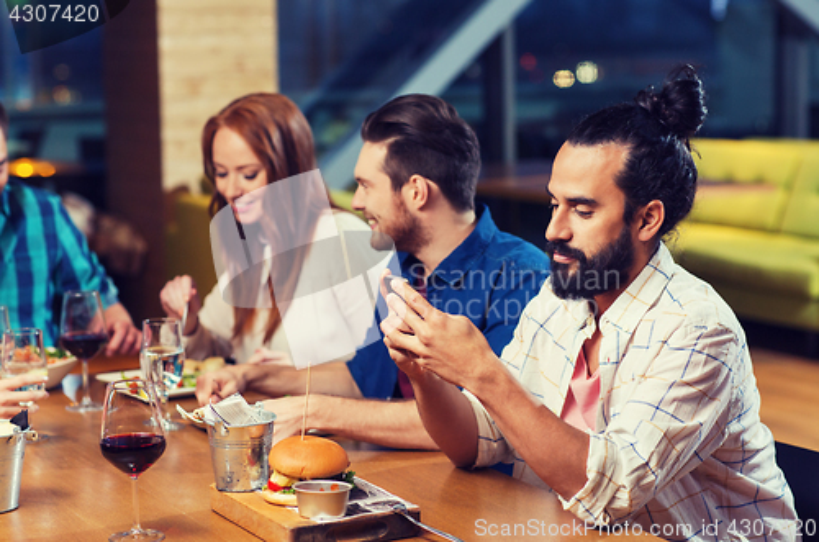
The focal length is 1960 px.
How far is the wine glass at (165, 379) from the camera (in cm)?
317.7
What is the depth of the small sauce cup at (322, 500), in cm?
252.5
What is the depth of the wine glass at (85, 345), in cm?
327.5
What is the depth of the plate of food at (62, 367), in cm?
336.4
